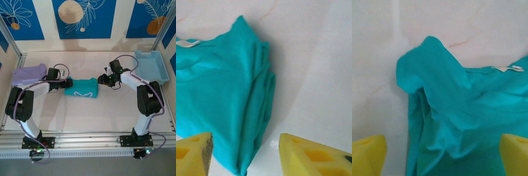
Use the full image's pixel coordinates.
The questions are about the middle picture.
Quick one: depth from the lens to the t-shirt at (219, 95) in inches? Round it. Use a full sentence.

The t-shirt at (219, 95) has a depth from the camera of 6 in.

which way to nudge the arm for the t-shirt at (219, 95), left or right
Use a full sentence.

In the photo, the t-shirt at (219, 95) is found to the left of the gripper.

